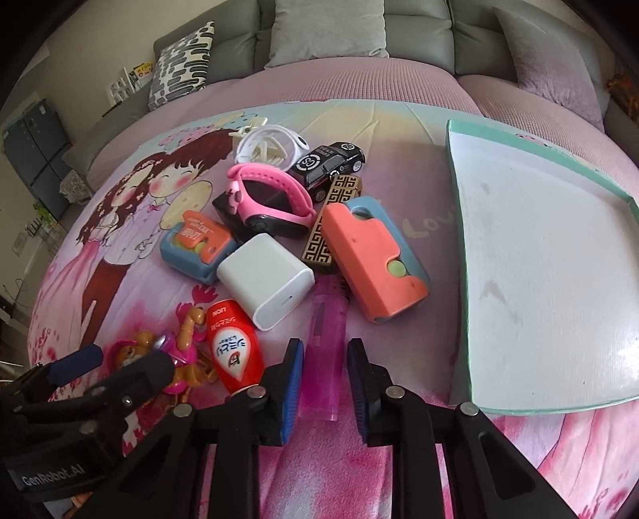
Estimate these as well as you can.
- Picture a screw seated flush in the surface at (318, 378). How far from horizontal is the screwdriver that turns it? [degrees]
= 87
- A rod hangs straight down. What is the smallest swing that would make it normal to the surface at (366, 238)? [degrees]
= 14
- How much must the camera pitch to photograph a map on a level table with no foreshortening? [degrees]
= 35
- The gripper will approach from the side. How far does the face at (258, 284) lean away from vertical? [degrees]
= 86
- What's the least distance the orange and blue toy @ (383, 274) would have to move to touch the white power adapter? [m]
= 0.014
